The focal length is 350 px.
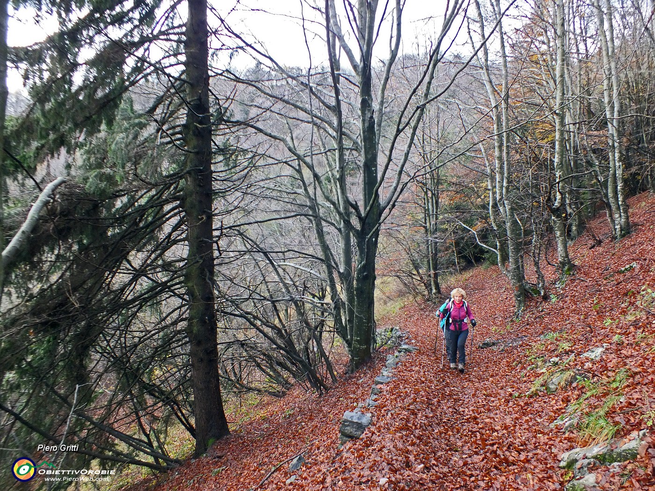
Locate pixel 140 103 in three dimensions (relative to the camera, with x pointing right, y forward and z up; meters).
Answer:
(-3.55, 6.69, 2.69)

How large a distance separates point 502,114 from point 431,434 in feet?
33.4

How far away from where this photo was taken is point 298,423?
271 inches

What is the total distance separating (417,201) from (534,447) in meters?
15.6

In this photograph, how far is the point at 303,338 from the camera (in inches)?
360

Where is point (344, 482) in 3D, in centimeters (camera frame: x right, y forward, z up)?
(18, 382, -256)

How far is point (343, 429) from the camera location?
4.93 m

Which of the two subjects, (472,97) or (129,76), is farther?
(472,97)

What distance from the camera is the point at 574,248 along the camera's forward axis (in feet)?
43.7

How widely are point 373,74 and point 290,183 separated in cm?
578

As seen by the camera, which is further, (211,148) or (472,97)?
(472,97)

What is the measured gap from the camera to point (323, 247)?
842 cm

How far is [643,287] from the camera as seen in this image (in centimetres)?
659

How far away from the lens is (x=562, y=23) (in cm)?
870

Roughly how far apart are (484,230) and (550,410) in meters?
15.1

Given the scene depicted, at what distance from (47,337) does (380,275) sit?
13.7 meters

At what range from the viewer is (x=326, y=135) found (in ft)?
40.7

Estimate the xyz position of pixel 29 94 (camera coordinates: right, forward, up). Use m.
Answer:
(-4.20, 4.98, 2.13)

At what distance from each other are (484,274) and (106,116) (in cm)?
1819

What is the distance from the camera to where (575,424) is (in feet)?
13.4

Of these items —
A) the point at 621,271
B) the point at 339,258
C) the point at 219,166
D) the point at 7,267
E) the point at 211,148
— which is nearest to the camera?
the point at 7,267

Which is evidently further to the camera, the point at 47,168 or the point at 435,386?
the point at 435,386

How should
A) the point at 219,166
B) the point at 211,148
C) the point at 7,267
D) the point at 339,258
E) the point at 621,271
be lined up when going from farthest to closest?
the point at 339,258
the point at 219,166
the point at 621,271
the point at 211,148
the point at 7,267
